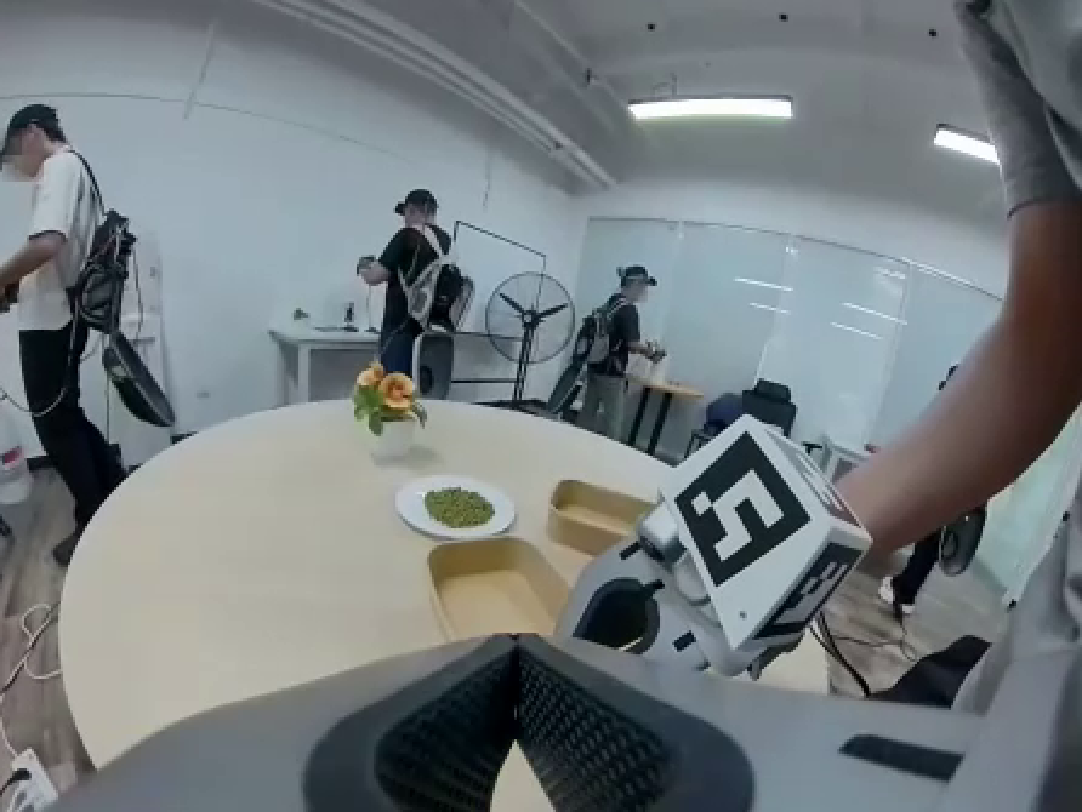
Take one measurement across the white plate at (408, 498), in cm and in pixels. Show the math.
True size ≈ 15.3 cm
Opposite edges: (396, 507), (513, 507)
Apparent size = 513 - 396 = 117 px
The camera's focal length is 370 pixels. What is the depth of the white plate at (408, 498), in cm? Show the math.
Distance = focal length × true size / apparent size = 370 × 15.3 / 117 = 48.4 cm
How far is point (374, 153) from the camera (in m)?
2.21
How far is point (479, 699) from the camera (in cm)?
7.9
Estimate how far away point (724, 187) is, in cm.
282.1
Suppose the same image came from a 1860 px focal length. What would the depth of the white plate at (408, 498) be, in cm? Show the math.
Distance = focal length × true size / apparent size = 1860 × 15.3 / 117 = 243.2 cm
